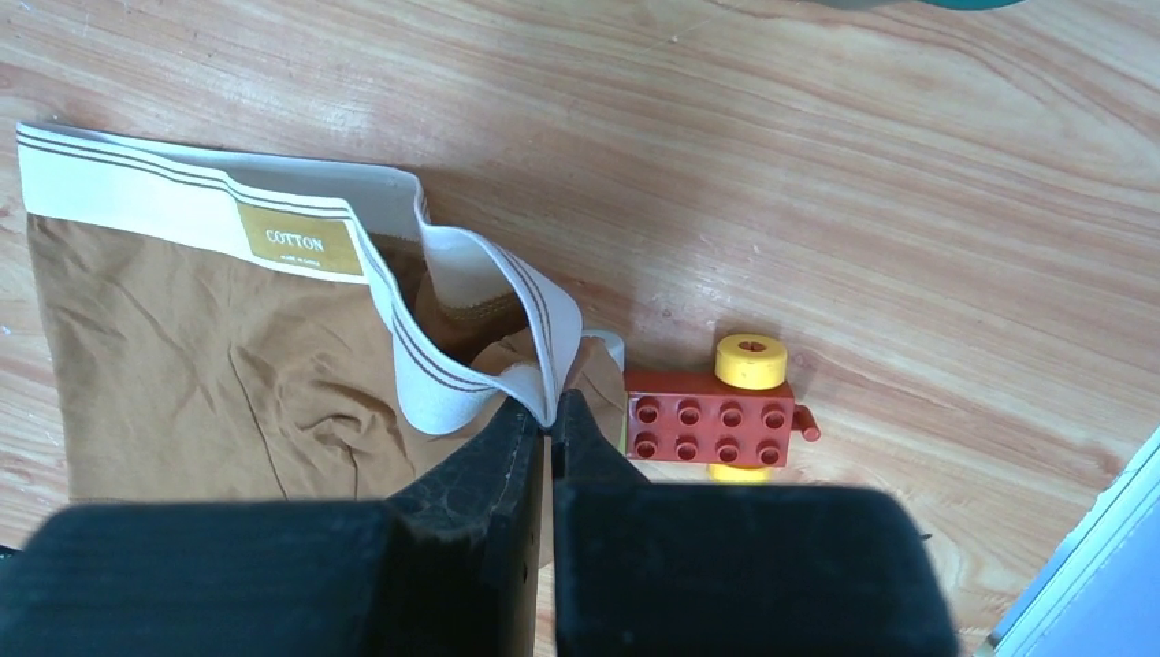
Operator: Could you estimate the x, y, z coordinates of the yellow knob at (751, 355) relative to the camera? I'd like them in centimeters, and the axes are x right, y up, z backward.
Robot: (6.8, -1.1, -22.4)
